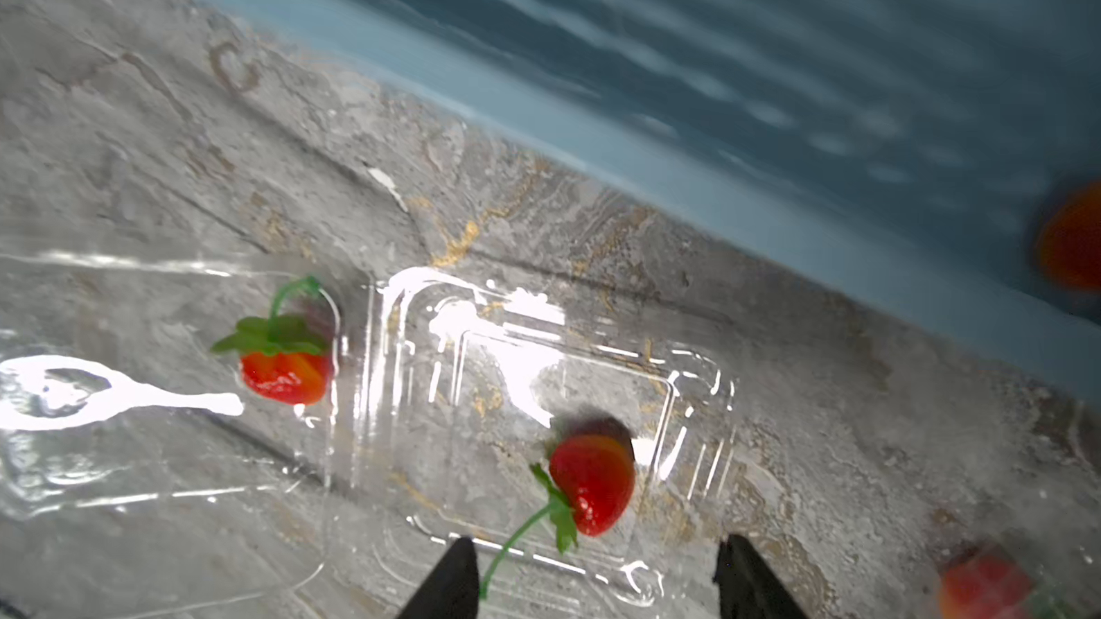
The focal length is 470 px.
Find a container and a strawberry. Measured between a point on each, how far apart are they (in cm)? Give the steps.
Container: pixel (154, 492), depth ≈ 17.2 cm
Strawberry: pixel (283, 351), depth ≈ 13.5 cm
Difference in the image plane ≈ 9.0 cm
Depth difference = 17.2 − 13.5 = 3.7 cm
Total distance = √(difference in the image plane² + depth difference²) = √(9.0² + 3.7²) = 9.7 cm
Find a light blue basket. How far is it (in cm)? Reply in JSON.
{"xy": [847, 73], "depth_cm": 11.5}
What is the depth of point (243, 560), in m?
0.176
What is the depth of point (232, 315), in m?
0.149
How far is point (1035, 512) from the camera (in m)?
0.141
